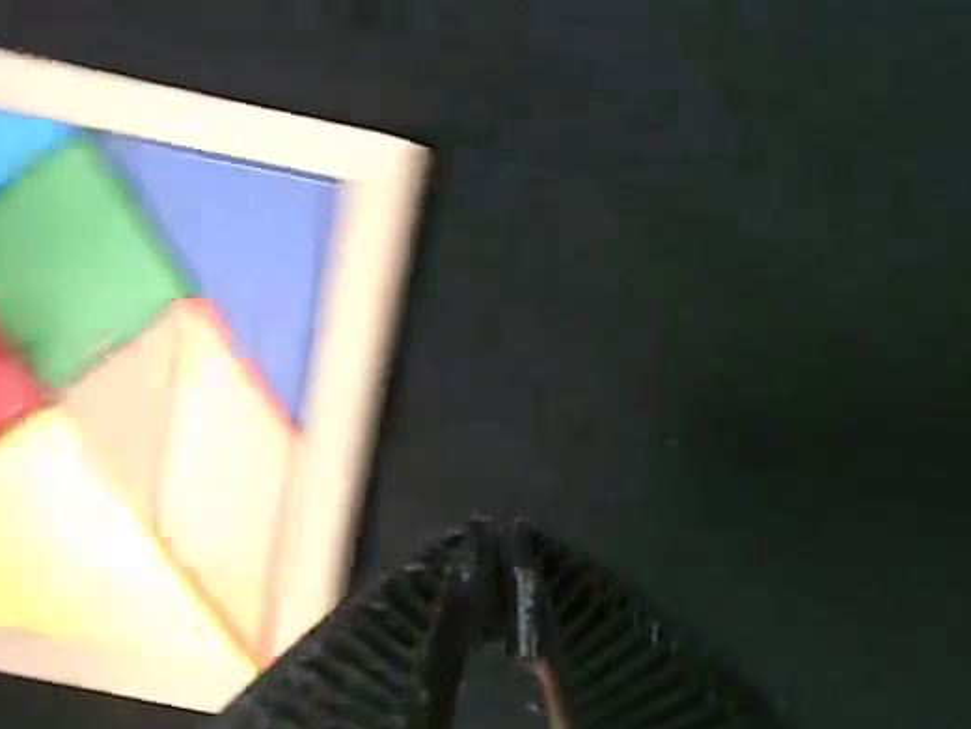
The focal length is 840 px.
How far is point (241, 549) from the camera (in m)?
0.173
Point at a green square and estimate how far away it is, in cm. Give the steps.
Location: (71, 269)
Edge pixels: (10, 185), (124, 340)
Size in pixels = √((124 - 10)² + (340 - 185)²) = 192 px
True size ≈ 3.5 cm
Distance = focal length × true size / size in pixels = 840 × 3.5 / 192 = 15.3 cm
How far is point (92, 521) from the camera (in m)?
0.173
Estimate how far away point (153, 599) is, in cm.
17.6
